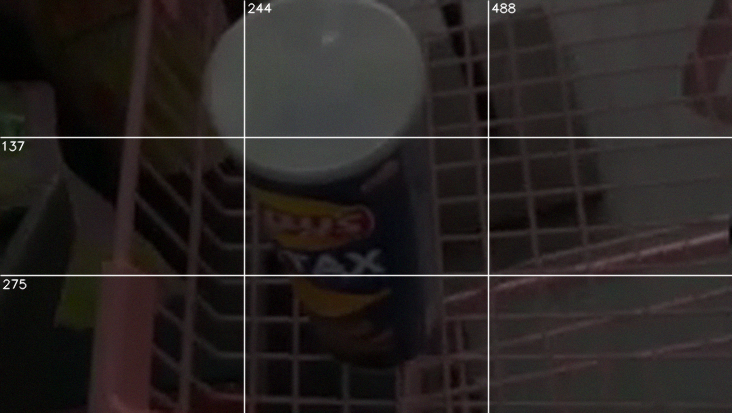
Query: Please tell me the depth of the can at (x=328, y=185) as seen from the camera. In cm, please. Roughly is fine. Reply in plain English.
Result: The can at (x=328, y=185) sits 28 centimeters from the camera.
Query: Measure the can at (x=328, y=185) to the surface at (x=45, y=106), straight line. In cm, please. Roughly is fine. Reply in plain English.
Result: distance from the can at (x=328, y=185) to the surface at (x=45, y=106) is roughly 25 centimeters
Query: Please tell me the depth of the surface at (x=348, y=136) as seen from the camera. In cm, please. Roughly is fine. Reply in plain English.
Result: The surface at (x=348, y=136) is at a depth of 27 centimeters.
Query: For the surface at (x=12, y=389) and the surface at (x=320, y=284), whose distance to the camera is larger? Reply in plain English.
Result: Between the surface at (x=12, y=389) and the surface at (x=320, y=284), the object deeper in the scene is the surface at (x=320, y=284).
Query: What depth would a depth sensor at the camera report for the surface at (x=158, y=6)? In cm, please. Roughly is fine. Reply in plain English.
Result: The camera sees the surface at (x=158, y=6) at a depth of 46 centimeters.
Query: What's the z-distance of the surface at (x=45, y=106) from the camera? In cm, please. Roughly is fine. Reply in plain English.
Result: Looking through the camera, the surface at (x=45, y=106) is about 47 centimeters away.
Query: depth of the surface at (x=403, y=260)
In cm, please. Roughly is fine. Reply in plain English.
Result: The camera sees the surface at (x=403, y=260) at a depth of 35 centimeters.
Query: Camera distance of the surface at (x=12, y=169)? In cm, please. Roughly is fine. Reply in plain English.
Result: The surface at (x=12, y=169) has a depth from the camera of 48 centimeters.
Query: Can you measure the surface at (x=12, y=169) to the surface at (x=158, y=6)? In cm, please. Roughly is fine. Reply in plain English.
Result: The distance separating the surface at (x=12, y=169) and the surface at (x=158, y=6) is roughly 12 centimeters.
